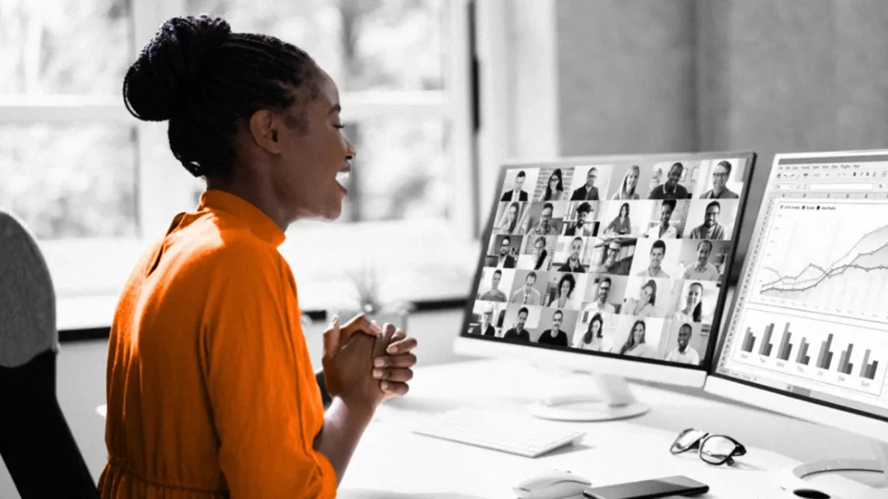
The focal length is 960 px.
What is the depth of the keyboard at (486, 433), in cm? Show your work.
Endpoints: (411, 428), (584, 433)
Physical size: about 26.5 cm
Size in the image = sqrt((584 - 411)^2 + (433 - 428)^2) = 173 px
Distance from the camera = focal length * physical size / size in the image = 960 * 26.5 / 173 = 147.1 cm
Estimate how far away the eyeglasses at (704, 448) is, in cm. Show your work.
Endpoints: (673, 440), (744, 455)
Physical size: about 10.2 cm
Size in the image = sqrt((744 - 673)^2 + (455 - 440)^2) = 73 px
Distance from the camera = focal length * physical size / size in the image = 960 * 10.2 / 73 = 134.1 cm
